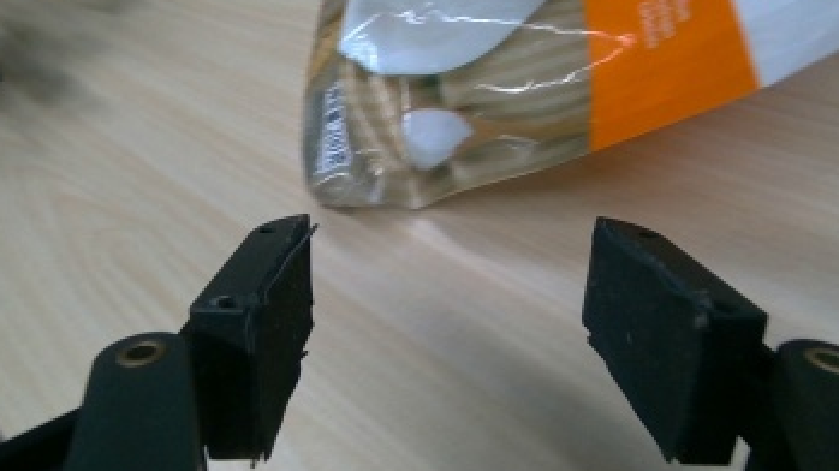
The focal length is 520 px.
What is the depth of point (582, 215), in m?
0.15
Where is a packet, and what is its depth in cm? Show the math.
Pixel: (525, 42)
Edge pixels: (311, 67), (804, 67)
Span in the image = 804 − 311 = 493 px
Physical span ≈ 15.9 cm
Depth = focal length × physical span ÷ span in the image = 520 × 15.9 ÷ 493 = 16.8 cm
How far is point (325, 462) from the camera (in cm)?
14.3
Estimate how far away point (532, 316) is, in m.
0.14
